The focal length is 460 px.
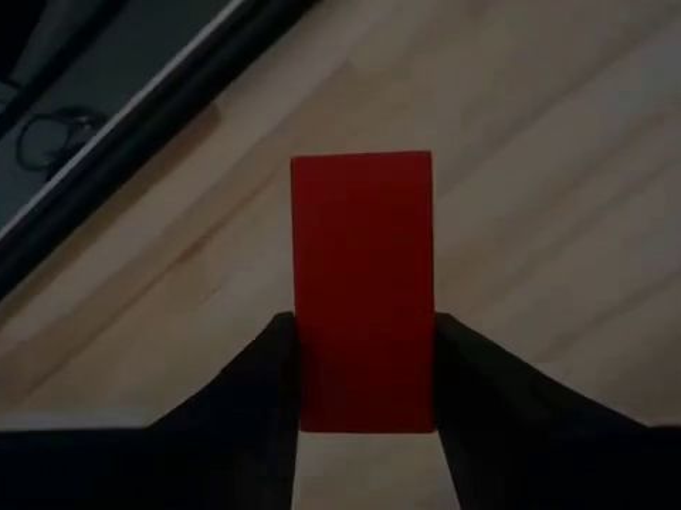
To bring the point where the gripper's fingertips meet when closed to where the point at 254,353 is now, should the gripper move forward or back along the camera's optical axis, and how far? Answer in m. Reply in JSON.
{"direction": "back", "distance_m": 0.028}

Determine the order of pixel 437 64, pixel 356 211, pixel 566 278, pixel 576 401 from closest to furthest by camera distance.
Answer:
pixel 576 401, pixel 356 211, pixel 566 278, pixel 437 64

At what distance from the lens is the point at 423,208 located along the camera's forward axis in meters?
0.096

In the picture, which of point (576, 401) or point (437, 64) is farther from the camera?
point (437, 64)

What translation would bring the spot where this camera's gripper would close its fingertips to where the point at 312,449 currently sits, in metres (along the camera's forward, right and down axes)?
(0.133, -0.022, 0.084)

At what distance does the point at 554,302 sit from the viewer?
21.6cm

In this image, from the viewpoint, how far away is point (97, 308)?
286 millimetres

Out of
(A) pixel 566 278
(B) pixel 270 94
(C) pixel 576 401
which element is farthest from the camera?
(B) pixel 270 94

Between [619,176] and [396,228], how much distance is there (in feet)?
0.547

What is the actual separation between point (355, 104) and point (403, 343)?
181mm

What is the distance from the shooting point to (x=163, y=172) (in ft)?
0.910

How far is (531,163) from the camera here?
223mm

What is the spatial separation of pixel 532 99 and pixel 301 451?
8.45 inches

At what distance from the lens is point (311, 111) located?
25.4 centimetres

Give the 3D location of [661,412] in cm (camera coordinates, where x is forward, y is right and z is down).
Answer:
(20.2, 14.0, 6.9)

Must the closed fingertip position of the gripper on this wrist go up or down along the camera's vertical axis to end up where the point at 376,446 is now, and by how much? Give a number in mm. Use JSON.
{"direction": "down", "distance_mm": 78}

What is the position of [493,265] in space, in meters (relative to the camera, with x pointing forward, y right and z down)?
(0.225, 0.074, 0.005)

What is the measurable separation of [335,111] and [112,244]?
0.531ft

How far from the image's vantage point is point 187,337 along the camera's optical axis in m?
0.267

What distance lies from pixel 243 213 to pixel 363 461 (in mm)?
149

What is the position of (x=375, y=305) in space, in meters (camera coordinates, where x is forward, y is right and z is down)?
(0.097, 0.007, 0.011)

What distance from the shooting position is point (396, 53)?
24.3 centimetres

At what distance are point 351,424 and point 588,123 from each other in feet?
0.627

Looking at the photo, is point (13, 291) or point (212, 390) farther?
point (13, 291)

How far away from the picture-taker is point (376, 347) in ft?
0.319

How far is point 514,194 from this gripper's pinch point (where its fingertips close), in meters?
0.146

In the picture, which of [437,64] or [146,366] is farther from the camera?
[146,366]
